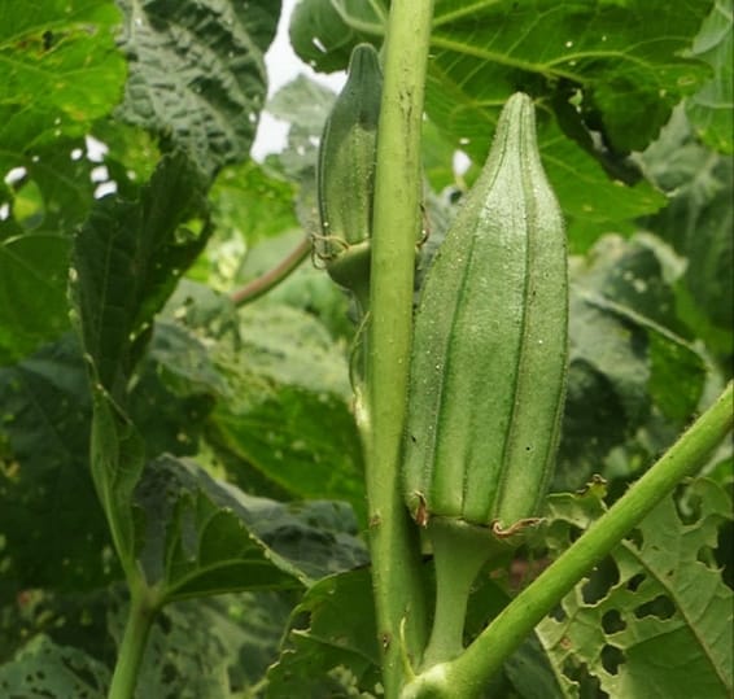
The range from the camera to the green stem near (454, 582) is 47 cm.
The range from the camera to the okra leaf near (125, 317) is 57 cm.
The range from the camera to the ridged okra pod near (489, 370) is 47 cm.
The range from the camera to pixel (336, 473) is 79 cm.
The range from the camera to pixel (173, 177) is 57 cm.
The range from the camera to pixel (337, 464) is 79 cm.
